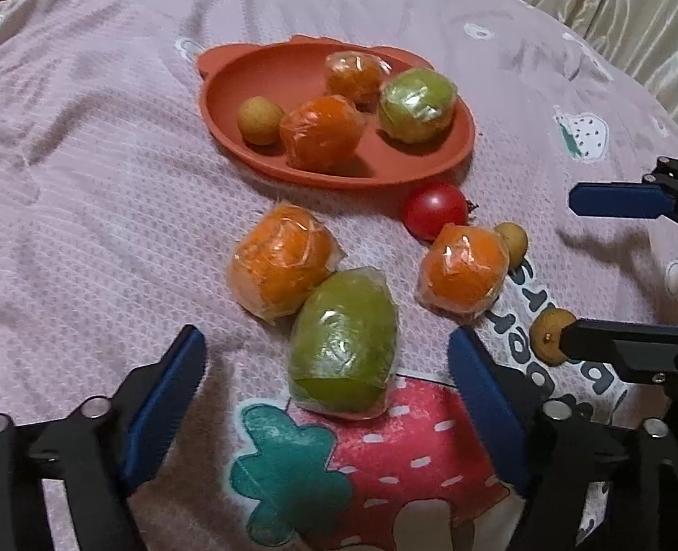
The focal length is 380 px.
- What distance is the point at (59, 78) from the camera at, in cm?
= 16.5
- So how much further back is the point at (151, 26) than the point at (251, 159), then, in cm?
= 5.1
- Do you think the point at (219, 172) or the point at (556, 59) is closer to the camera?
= point at (219, 172)
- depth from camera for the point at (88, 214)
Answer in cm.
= 14.5
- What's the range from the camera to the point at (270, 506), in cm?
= 11.3
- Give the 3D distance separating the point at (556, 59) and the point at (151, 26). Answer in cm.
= 40.1
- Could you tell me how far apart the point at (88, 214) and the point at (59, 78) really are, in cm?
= 11.0
